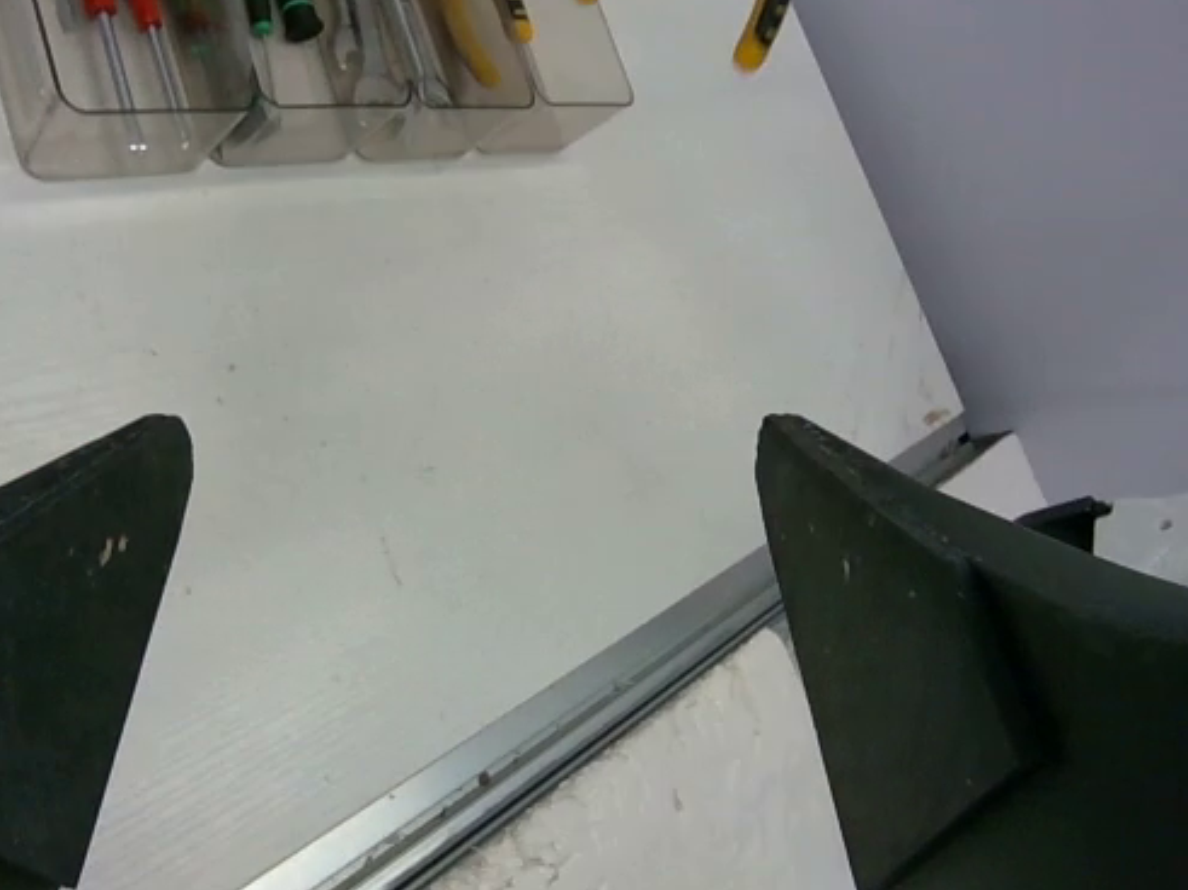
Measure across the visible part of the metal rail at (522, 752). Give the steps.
Real size ~ 4.0 cm
Edge pixels: (500, 719), (547, 790)
Apparent size = sqrt((547 - 500)**2 + (790 - 719)**2) = 85 px
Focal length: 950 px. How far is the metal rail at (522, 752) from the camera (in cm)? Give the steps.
Distance from the camera = focal length * real size / apparent size = 950 * 4.0 / 85 = 44.7 cm
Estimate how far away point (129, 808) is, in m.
0.319
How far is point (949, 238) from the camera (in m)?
0.808
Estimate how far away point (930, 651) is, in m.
0.089
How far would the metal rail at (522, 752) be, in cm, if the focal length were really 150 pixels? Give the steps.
Distance from the camera = focal length * real size / apparent size = 150 * 4.0 / 85 = 7.1 cm
